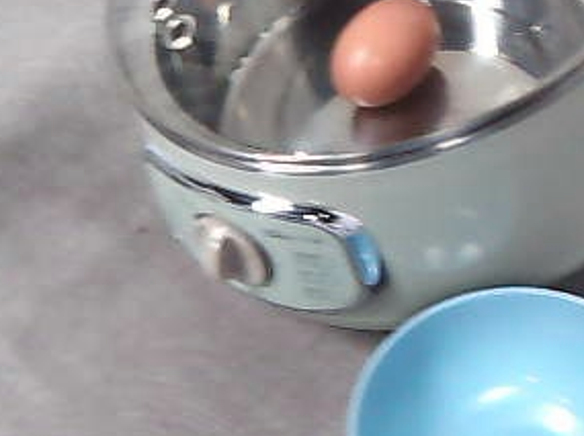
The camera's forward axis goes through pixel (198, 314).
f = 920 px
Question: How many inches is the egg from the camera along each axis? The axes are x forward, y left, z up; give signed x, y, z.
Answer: (16.5, -3.3, 4.7)

